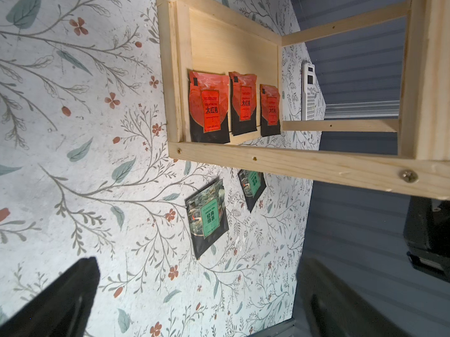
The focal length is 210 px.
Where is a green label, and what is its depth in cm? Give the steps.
Location: (210, 223)
Endpoints: (208, 202), (212, 232)
Span in pixels = sqrt((212 - 208)^2 + (232 - 202)^2) = 30 px
Real span ≈ 4.7 cm
Distance from the camera = focal length * real span / span in pixels = 210 * 4.7 / 30 = 32.9 cm
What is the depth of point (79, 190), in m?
0.189
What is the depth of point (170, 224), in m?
0.270
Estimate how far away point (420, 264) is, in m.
0.196
